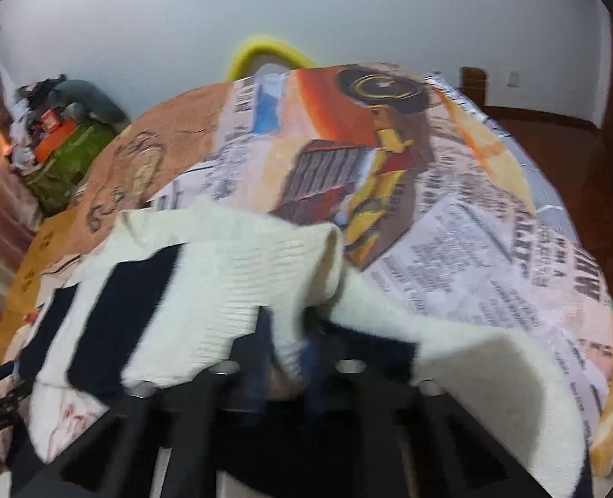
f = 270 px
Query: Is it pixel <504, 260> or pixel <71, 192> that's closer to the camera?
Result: pixel <504, 260>
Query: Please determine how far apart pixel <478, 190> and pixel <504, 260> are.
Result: 4.3 cm
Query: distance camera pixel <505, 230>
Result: 10.6 cm
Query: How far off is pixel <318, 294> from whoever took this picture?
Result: 11.6 cm
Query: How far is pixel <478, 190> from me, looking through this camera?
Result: 12.4 cm
